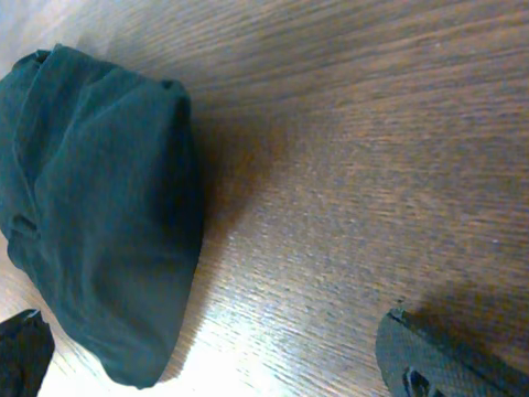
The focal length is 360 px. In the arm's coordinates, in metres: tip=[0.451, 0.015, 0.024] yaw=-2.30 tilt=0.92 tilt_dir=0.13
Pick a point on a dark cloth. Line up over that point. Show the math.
Dark cloth: at (96, 175)
Spot straight below the gripper: (290, 310)
Error right in the picture ~ -0.054 m
Error up in the picture ~ 0.047 m
Picture right, in the arm's axes = (cos(yaw), sin(yaw)) = (cos(-2.30), sin(-2.30)) = (-0.666, -0.746)
Picture up, in the arm's axes = (-sin(yaw), cos(yaw)) = (0.746, -0.666)
Move = error right * picture right + error up * picture up = -0.054 * (-0.666, -0.746) + 0.047 * (0.746, -0.666) = (0.071, 0.009) m
New position = tip + move = (0.451, 0.015) + (0.071, 0.009) = (0.522, 0.024) m
Length of the move = sqrt(0.071**2 + 0.009**2) = 0.072 m
Lined up before moving (within 0.02 m)? 0.072 >= 0.02, so no
